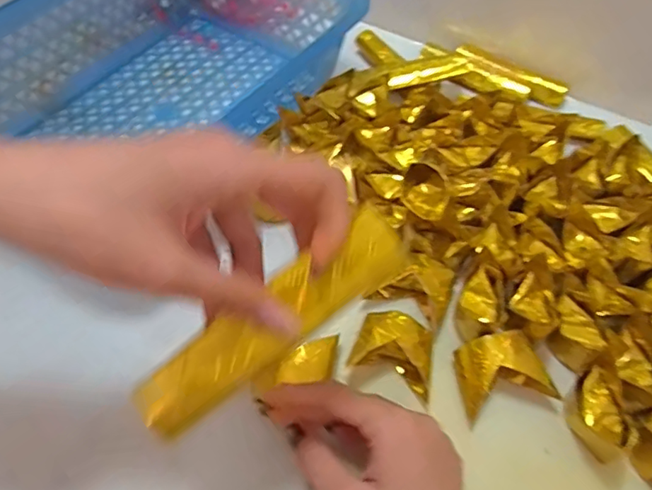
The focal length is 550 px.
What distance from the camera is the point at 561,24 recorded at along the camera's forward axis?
2.366 feet

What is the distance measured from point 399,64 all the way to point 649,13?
1.253 ft

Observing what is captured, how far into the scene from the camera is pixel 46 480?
0.321m

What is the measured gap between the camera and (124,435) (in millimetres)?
337

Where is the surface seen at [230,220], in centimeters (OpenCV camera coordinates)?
(-4.2, -1.1, 24.4)

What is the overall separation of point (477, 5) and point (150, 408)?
67.3cm

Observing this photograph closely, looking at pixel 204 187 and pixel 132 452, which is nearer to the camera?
pixel 204 187

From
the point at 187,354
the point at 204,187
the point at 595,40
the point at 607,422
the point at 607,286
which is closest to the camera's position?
the point at 204,187

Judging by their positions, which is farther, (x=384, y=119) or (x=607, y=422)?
(x=384, y=119)

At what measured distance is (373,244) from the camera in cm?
24.5

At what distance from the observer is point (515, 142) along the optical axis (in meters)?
0.442

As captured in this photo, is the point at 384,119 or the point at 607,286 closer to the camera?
the point at 607,286

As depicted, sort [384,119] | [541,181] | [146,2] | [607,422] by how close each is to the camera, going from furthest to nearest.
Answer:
1. [146,2]
2. [384,119]
3. [541,181]
4. [607,422]

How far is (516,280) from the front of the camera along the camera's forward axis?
381 millimetres

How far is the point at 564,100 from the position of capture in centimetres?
52.5

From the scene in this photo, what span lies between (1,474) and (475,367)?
28.9cm

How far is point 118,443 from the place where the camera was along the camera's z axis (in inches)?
13.19

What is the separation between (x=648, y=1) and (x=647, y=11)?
11 mm

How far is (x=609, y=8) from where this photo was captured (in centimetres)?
69.7

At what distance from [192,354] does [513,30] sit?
67.0cm

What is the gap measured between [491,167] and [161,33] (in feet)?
1.163

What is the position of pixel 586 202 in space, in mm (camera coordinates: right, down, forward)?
(204, -33, 430)

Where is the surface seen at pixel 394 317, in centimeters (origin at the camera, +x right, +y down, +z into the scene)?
(4.4, 4.7, 35.8)
